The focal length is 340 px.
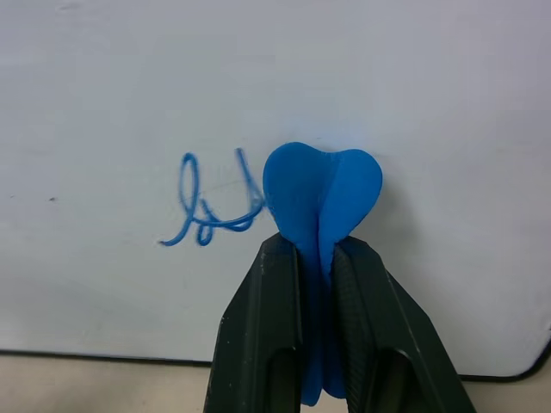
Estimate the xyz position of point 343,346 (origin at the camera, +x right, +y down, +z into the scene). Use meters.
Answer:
(0.016, 0.031, 0.074)

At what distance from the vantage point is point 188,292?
0.447 ft

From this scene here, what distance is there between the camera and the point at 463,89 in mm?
86

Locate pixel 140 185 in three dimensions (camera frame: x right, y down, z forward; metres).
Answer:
(-0.043, -0.007, 0.111)

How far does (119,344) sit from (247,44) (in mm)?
148

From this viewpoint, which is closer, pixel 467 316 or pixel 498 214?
pixel 498 214

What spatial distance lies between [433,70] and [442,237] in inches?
2.12

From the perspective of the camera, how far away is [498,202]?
0.335ft

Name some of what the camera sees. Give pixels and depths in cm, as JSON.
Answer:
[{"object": "eraser", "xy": [318, 193], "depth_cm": 9.0}]

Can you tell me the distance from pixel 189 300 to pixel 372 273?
89 mm

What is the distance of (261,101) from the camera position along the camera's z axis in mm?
93

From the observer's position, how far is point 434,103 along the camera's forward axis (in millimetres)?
89

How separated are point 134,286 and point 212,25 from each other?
102 mm

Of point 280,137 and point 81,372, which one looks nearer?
point 280,137

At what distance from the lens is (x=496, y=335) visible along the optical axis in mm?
134

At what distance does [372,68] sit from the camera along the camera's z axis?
0.09 metres

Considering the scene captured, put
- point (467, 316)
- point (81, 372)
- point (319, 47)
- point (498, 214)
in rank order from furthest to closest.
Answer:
point (81, 372) → point (467, 316) → point (498, 214) → point (319, 47)

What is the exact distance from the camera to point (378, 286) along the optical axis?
0.229 ft
